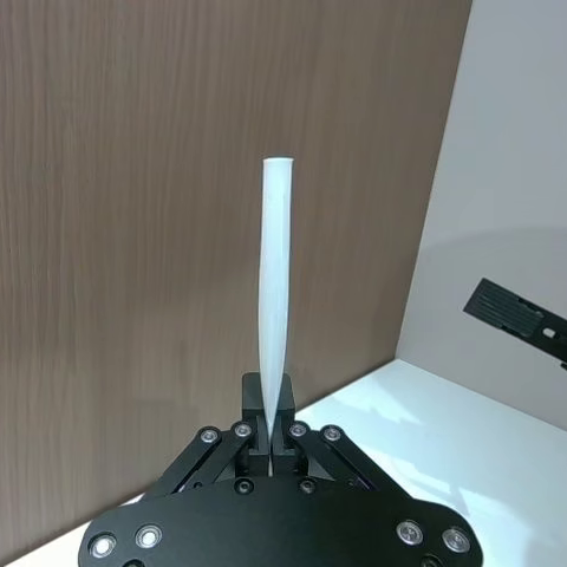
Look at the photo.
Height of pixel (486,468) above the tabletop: 0 cm
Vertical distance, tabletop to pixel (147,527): 26 cm
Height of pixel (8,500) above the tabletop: 4 cm
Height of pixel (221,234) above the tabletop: 24 cm
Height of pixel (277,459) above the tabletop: 25 cm
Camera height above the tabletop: 33 cm
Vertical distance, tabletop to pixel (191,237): 23 cm
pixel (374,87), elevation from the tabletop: 39 cm
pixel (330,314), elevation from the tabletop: 12 cm
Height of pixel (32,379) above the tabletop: 14 cm
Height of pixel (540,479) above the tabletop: 0 cm
